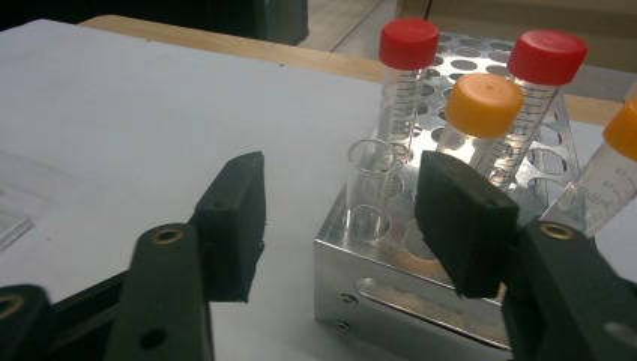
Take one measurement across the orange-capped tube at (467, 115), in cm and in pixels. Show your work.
True size: about 1.9 cm
Edges: (446, 106), (505, 132)
Apparent size = sqrt((505 - 446)^2 + (132 - 106)^2) = 64 px
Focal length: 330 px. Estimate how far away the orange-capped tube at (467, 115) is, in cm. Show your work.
Distance from the camera = focal length * true size / apparent size = 330 * 1.9 / 64 = 9.8 cm
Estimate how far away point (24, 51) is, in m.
0.406
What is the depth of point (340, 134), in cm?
29.4
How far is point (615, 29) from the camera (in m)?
1.106
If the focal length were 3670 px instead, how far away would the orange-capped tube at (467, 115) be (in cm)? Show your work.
Distance from the camera = focal length * true size / apparent size = 3670 * 1.9 / 64 = 109.0 cm
